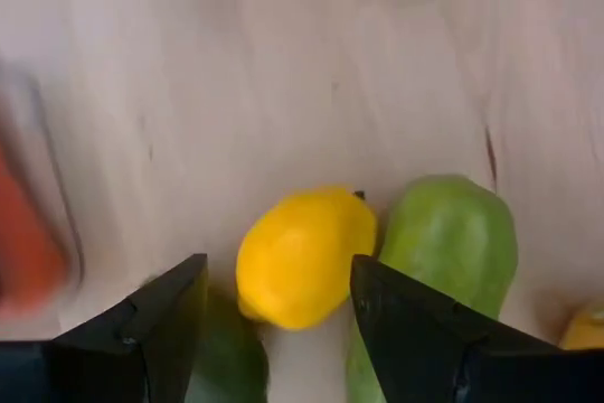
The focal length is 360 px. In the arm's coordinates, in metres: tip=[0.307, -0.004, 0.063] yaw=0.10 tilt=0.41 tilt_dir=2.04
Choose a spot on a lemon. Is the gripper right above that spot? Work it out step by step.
Lemon: at (300, 245)
Spot straight below the gripper: (288, 258)
Offset right in the picture ≈ 0.004 m
Offset up in the picture ≈ 0.005 m
Picture right, in the arm's axes = (cos(yaw), sin(yaw)) = (cos(0.10), sin(0.10)) = (0.995, 0.100)
Picture up, in the arm's axes = (-sin(yaw), cos(yaw)) = (-0.100, 0.995)
Move = offset right · picture right + offset up · picture up = 0.004 · (0.995, 0.100) + 0.005 · (-0.100, 0.995) = (0.003, 0.005) m
Goal = tip + move = (0.307, -0.004) + (0.003, 0.005) = (0.310, 0.001) m
Length of the move = √(0.003² + 0.005²) = 0.006 m
Lined up (within 0.02 m)? 0.006 < 0.02, so yes
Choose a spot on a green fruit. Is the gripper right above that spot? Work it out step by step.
Green fruit: at (230, 369)
Spot straight below the gripper: (288, 258)
Offset right in the picture ≈ -0.021 m
Offset up in the picture ≈ -0.043 m
Picture right, in the arm's axes = (cos(yaw), sin(yaw)) = (cos(0.10), sin(0.10)) = (0.995, 0.100)
Picture up, in the arm's axes = (-sin(yaw), cos(yaw)) = (-0.100, 0.995)
Move = offset right · picture right + offset up · picture up = -0.021 · (0.995, 0.100) + (-0.043) · (-0.100, 0.995) = (-0.017, -0.045) m
Goal = tip + move = (0.307, -0.004) + (-0.017, -0.045) = (0.290, -0.049) m
Length of the move = √((-0.017)² + (-0.045)²) = 0.048 m
Lined up (within 0.02 m)? 0.048 ≥ 0.02, so no
